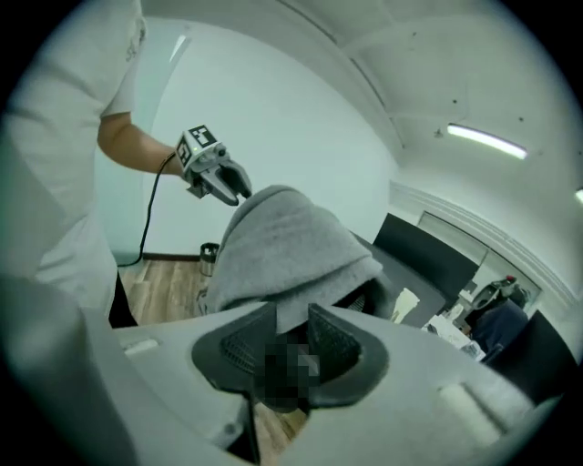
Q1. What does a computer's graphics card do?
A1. It processes and produces the images that are shown on the screen.

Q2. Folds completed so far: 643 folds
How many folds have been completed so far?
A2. 643 folds

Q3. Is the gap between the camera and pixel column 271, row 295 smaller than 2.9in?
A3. no

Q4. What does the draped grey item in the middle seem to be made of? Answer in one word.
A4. Fabric

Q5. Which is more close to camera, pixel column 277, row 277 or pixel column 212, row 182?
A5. Closer: pixel column 277, row 277

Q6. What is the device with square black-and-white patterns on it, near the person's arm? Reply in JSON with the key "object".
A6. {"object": "hand-held gripper"}

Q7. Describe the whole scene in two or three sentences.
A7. A wide, round-edged view from a gripper shows a grey cloth draped in the middle of an indoor room with pale walls. On the left, a person in a white top holds a second gripper with black-and-white markers on it near the cloth. Dark furniture and some clutter are on the right, under a lit ceiling light.

